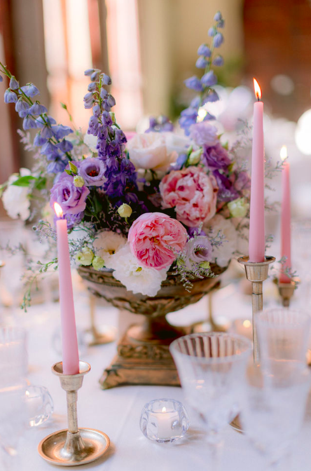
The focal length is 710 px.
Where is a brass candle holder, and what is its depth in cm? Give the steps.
Position in the image: (257, 294)
Endpoints: (255, 361), (257, 262)
Size in the image = sqrt((257 - 255)^2 + (361 - 262)^2) = 99 px
True size: about 14.3 cm
Distance from the camera = focal length * true size / size in the image = 710 * 14.3 / 99 = 102.6 cm
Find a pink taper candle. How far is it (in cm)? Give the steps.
Position in the image: (257, 184)
Endpoints: (256, 81), (256, 260)
Size in the image = 260 - 81 = 179 px
True size: about 25.6 cm
Distance from the camera = focal length * true size / size in the image = 710 * 25.6 / 179 = 101.5 cm
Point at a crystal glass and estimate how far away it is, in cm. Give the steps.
Position in the image: (212, 378)
Endpoints: (209, 334), (217, 464)
Size in the image = sqrt((217 - 209)^2 + (464 - 334)^2) = 130 px
True size: about 16.5 cm
Distance from the camera = focal length * true size / size in the image = 710 * 16.5 / 130 = 90.1 cm
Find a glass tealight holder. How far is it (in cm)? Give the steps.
Position in the image: (164, 421)
Endpoints: (140, 420), (188, 421)
Size in the image = sqrt((188 - 140)^2 + (421 - 420)^2) = 48 px
True size: about 7.0 cm
Distance from the camera = focal length * true size / size in the image = 710 * 7.0 / 48 = 103.5 cm
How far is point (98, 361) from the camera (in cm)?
133.8
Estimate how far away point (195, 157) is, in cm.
118.3
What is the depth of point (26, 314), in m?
1.58
